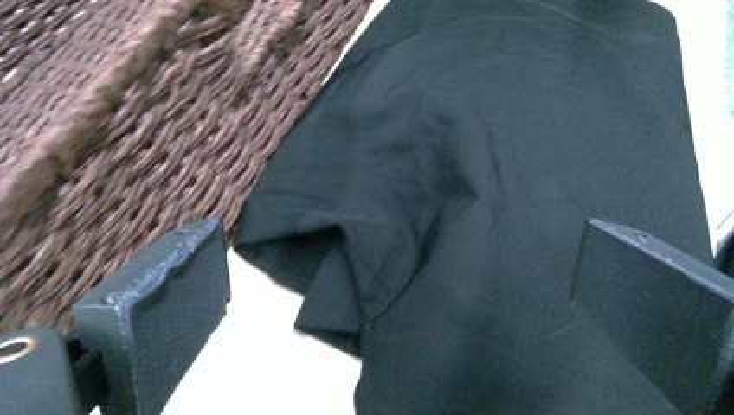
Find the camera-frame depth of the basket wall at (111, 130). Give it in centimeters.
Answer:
13.1 cm or so.
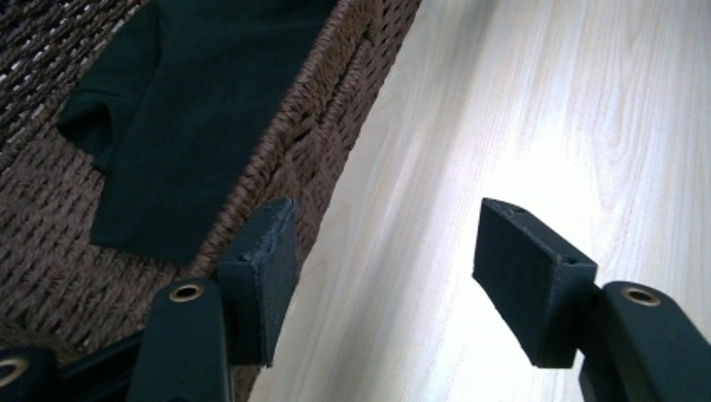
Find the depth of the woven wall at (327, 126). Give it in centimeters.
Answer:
20.1 cm or so.
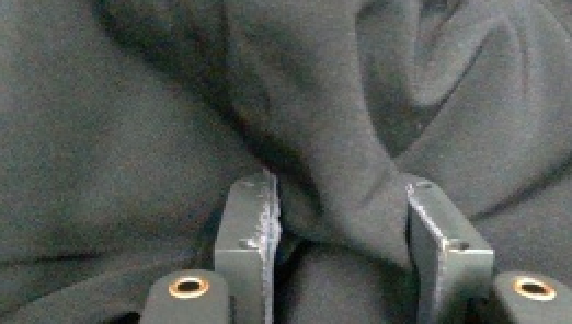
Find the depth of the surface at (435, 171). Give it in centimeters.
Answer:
10.3 cm or so.
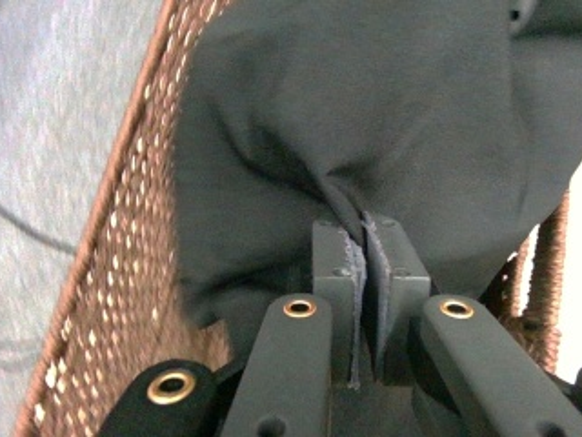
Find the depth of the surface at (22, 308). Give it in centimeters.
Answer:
111.3 cm or so.
